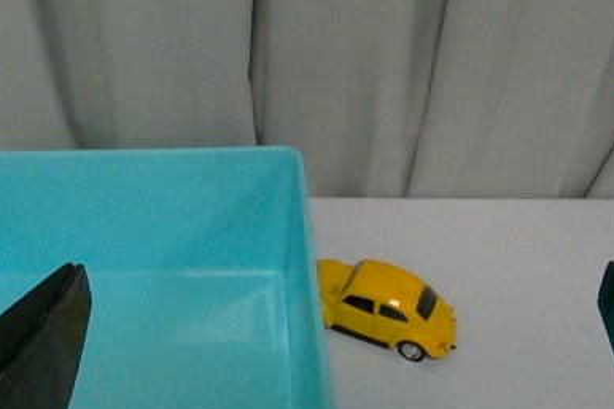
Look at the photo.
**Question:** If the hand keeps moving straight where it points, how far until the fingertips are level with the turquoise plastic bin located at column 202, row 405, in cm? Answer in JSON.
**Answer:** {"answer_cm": 16.1}

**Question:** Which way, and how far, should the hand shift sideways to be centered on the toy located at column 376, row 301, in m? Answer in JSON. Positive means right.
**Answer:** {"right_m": 0.052}

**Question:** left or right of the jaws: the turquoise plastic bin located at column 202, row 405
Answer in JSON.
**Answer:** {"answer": "left"}

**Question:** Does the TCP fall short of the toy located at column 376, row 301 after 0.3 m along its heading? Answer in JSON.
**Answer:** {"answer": false}

